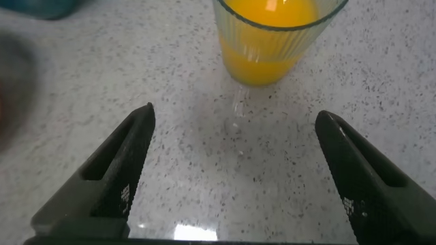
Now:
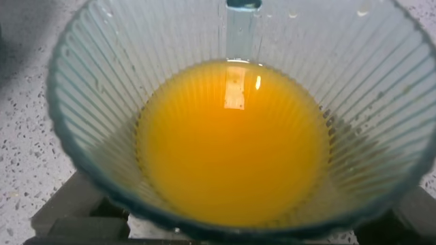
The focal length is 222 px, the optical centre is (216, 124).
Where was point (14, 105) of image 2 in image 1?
out of view
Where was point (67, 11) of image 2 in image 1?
out of view
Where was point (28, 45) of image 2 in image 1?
out of view
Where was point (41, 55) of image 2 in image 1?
out of view
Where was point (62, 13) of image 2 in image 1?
out of view
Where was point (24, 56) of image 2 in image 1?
out of view
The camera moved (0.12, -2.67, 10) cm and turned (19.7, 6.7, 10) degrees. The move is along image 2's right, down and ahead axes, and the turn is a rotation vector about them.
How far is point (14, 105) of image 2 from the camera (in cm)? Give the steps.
In image 1: out of view, so can't triangulate
Depth by eye ≈ 17.0 cm
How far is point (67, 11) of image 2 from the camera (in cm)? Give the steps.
In image 1: out of view, so can't triangulate
Depth by eye ≈ 22.8 cm
